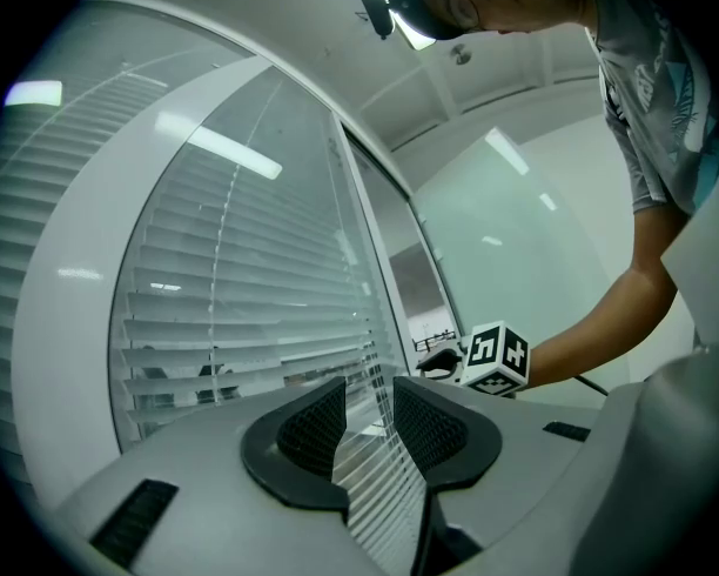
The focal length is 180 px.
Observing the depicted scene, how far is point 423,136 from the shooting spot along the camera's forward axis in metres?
2.140

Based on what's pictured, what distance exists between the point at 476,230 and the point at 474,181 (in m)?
0.489

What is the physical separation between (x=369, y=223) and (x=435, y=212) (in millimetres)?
1405

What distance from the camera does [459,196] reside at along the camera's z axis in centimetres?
136.4

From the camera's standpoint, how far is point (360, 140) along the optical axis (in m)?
1.030

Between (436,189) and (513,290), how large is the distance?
3.825ft

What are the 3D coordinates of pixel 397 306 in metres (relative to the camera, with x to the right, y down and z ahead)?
(0.083, 0.040, 0.379)

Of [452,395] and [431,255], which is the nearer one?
[452,395]

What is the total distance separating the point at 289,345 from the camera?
0.195m

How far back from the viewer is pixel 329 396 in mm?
90

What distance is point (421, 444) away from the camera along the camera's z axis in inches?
2.72

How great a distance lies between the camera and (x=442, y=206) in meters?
1.480

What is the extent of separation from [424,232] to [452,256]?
1.220ft

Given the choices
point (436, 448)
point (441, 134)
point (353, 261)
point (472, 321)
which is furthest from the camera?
point (441, 134)

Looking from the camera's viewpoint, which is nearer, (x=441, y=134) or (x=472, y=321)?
(x=472, y=321)

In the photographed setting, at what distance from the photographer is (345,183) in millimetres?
441

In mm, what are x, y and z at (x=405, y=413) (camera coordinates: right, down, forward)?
(26, 72, 87)

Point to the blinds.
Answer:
(256, 297)
